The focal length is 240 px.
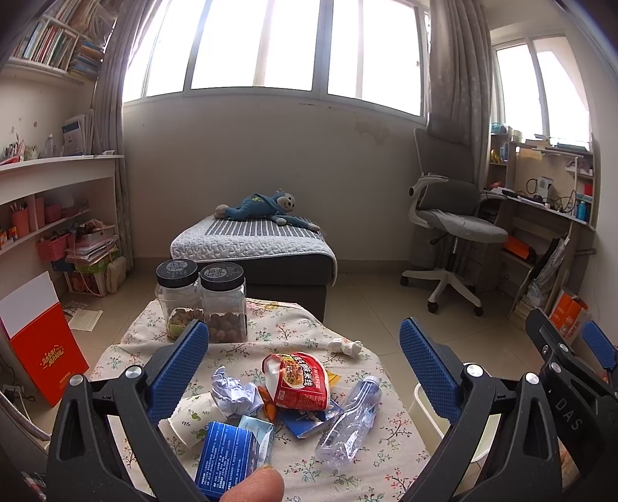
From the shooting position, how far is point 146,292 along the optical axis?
108.0 cm

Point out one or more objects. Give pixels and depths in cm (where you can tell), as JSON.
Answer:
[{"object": "blue box", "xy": [230, 456]}, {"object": "crushed clear bottle", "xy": [350, 419]}, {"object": "blue plush toy", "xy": [259, 209], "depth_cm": 102.9}, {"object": "red box", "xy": [43, 340]}, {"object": "white tissue wad", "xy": [346, 346], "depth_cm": 46.9}, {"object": "crumpled paper ball", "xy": [234, 392], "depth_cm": 30.5}]

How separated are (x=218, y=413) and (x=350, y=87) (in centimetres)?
159.6

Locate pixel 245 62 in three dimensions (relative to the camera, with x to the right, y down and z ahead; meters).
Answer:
(-0.345, -1.127, 1.020)

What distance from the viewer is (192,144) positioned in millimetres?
1121

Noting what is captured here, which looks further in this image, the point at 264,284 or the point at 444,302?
the point at 444,302

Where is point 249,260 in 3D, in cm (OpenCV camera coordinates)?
(-17.3, 1.3, 74.3)

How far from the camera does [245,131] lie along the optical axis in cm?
115.4

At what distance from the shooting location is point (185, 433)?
229mm

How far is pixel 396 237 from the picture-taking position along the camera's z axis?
1527 millimetres

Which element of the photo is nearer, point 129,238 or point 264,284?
point 264,284

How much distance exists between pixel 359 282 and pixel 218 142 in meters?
1.164

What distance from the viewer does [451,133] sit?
120.3 centimetres

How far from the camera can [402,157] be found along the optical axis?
1.336 metres

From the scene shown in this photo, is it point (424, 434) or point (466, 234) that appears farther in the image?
point (466, 234)

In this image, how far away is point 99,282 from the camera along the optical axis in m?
0.916

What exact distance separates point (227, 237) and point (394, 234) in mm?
1133

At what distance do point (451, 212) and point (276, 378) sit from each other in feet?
4.593
